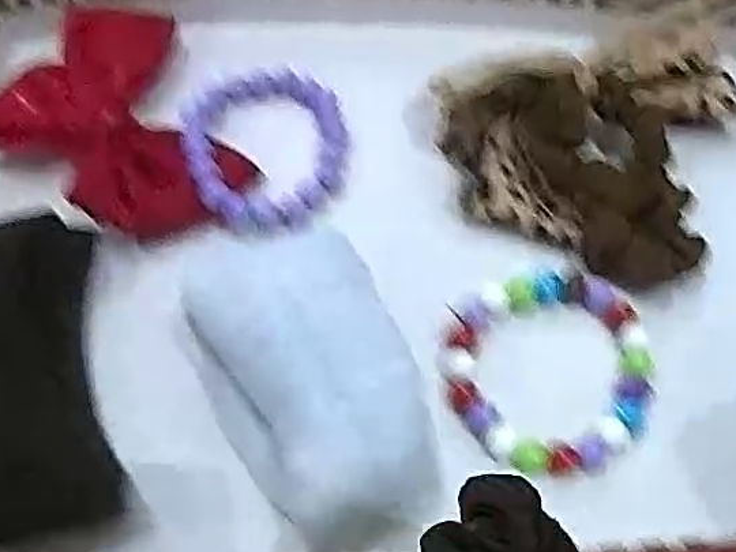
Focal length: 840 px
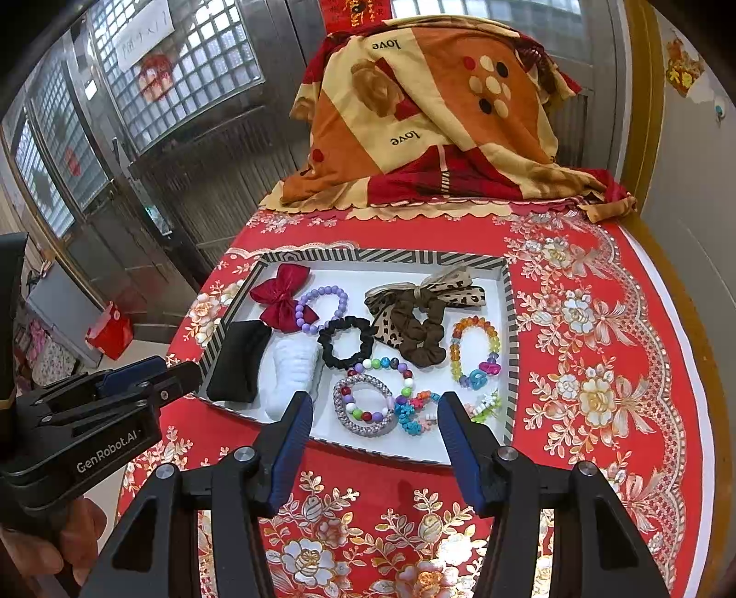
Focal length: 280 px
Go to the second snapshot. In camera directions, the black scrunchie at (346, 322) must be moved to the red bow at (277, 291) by 9.4 cm to the left, 4.0 cm up and 3.9 cm forward.
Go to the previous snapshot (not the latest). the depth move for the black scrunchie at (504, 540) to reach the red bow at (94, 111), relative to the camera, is farther
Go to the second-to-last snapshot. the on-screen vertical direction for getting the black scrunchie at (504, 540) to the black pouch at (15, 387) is up
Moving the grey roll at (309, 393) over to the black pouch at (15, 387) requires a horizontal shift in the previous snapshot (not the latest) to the left.
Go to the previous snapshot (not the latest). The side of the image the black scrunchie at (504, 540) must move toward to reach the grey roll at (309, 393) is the left.
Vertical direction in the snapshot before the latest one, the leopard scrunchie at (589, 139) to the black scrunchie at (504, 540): down.
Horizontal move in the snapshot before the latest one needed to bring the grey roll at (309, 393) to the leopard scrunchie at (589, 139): right.
